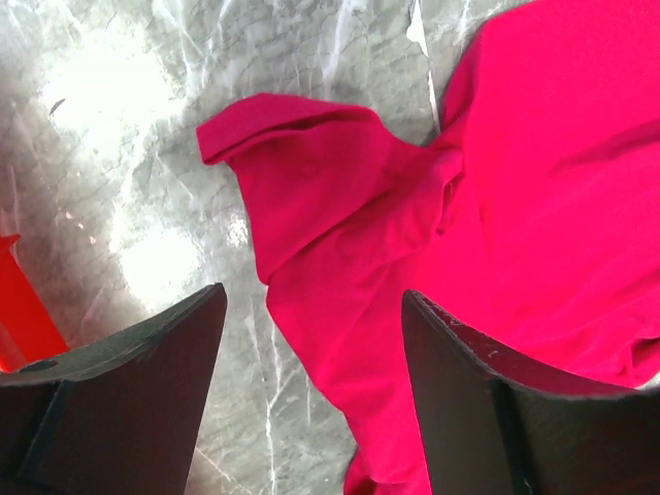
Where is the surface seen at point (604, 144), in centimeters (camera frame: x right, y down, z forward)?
(18.5, -7.0, 26.7)

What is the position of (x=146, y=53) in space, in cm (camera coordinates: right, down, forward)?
(-8.2, -8.9, 18.1)

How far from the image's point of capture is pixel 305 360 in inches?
9.05

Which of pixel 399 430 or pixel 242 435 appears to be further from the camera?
pixel 242 435

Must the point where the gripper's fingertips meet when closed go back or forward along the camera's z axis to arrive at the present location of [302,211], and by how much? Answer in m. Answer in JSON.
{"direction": "forward", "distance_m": 0.058}

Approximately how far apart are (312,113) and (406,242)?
0.076 m

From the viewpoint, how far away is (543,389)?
0.064 m

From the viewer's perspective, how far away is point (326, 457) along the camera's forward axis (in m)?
0.320

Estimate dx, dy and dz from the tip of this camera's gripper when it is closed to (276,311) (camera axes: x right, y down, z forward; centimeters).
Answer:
(-2.1, 1.5, 6.5)

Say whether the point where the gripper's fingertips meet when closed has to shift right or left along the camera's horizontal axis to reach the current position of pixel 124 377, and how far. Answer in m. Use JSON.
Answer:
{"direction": "left", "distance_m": 0.034}

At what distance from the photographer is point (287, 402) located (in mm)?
285

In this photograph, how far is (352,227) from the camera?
0.664 feet

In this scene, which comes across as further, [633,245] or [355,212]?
[633,245]

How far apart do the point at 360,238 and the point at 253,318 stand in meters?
0.093

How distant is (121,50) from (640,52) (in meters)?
0.298

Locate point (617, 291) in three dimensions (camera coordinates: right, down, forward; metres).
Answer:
(0.239, 0.034, 0.330)

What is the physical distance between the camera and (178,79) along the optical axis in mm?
189

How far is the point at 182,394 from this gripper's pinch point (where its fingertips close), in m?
0.057

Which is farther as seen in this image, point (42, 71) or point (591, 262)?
point (591, 262)

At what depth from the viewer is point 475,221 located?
248 mm

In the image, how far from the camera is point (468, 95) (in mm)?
213

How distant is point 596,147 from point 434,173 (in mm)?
148

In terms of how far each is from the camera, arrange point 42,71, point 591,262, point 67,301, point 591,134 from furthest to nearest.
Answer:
point 591,262 → point 591,134 → point 67,301 → point 42,71

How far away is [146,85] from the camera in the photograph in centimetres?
18.6

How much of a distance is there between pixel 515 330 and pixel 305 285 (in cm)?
19.2

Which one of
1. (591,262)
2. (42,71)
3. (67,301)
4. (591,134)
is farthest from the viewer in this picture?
(591,262)
